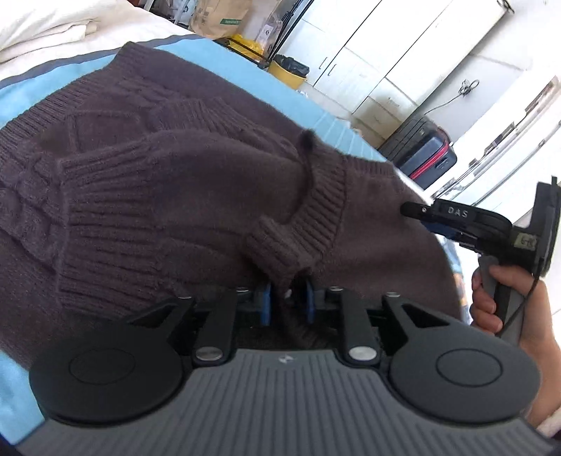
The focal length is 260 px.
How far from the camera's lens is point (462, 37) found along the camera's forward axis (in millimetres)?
1156

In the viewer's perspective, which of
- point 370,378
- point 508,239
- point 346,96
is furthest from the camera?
point 346,96

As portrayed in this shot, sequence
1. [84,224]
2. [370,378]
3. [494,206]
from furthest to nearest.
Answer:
1. [494,206]
2. [84,224]
3. [370,378]

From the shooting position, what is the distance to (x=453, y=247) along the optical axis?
47.4 centimetres

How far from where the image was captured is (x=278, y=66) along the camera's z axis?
1211 mm

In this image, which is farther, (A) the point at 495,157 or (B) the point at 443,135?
(A) the point at 495,157

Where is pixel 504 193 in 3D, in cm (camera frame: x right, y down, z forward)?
(224.7, -27.5, 200.8)

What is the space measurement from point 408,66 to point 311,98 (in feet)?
2.38

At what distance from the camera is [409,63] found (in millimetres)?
1394

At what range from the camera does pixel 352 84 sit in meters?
1.56

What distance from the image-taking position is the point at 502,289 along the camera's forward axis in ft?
0.64

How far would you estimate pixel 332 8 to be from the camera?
3.930 feet

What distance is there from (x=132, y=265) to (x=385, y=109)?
6.312 ft

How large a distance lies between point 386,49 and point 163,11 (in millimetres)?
1416

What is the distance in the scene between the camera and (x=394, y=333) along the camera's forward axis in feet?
0.24

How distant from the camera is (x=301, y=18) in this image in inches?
49.69

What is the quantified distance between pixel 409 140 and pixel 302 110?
2.896ft

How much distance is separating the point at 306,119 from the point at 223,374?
44.0 centimetres

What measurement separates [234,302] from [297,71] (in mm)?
1483

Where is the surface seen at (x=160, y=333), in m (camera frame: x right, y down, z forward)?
(-0.037, 0.033, 0.066)

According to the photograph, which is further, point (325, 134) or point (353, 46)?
point (353, 46)

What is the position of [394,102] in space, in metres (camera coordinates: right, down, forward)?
(0.765, -0.837, 1.619)
